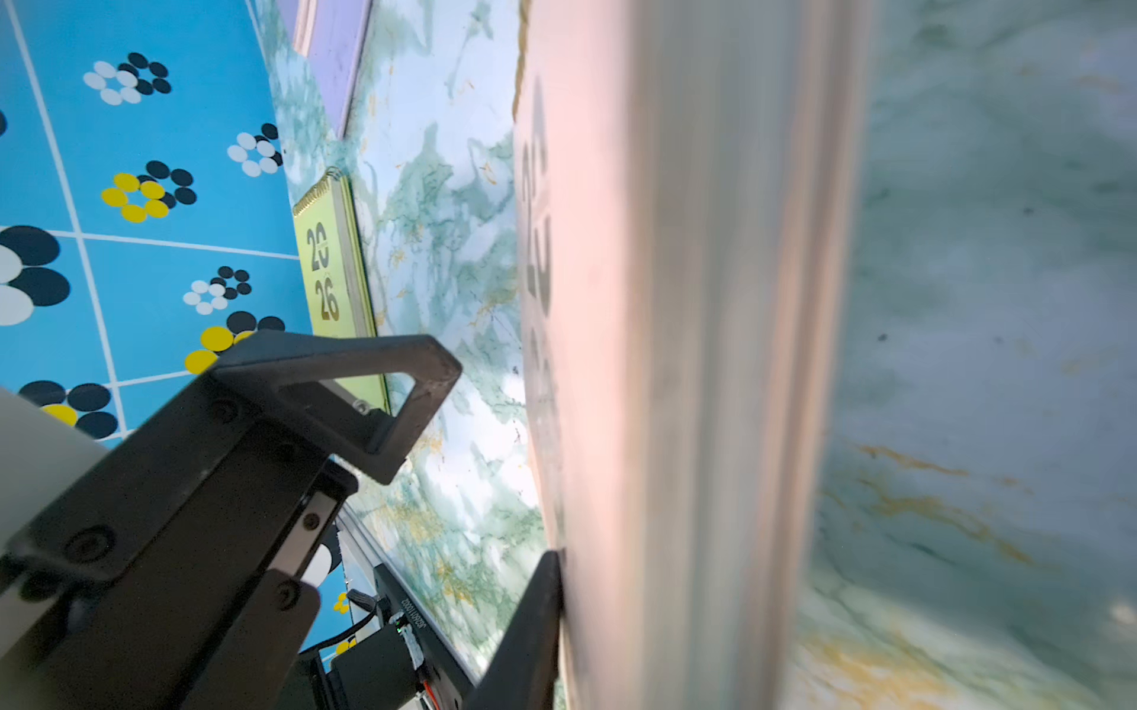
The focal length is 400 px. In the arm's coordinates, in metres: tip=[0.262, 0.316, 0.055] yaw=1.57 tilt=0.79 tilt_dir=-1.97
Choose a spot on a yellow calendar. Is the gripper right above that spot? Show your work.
Yellow calendar: pixel (321, 213)
Going straight down, the gripper lands at: (696, 491)
Gap right in the image ~ -0.357 m
Gap up in the image ~ 0.112 m
Image right, in the arm's axes = (cos(yaw), sin(yaw)) = (cos(1.57), sin(1.57)) = (0.001, 1.000)
Image up, in the arm's axes = (-sin(yaw), cos(yaw)) = (-1.000, 0.001)
Move = gap right * image right + gap up * image up = -0.357 * (0.001, 1.000) + 0.112 * (-1.000, 0.001) = (-0.112, -0.357) m
Goal = tip + move = (0.262, 0.316) + (-0.112, -0.357) = (0.150, -0.041) m
Length of the move = sqrt((-0.112)**2 + (-0.357)**2) = 0.374 m
Lined up (within 0.02 m)? 0.374 >= 0.02, so no
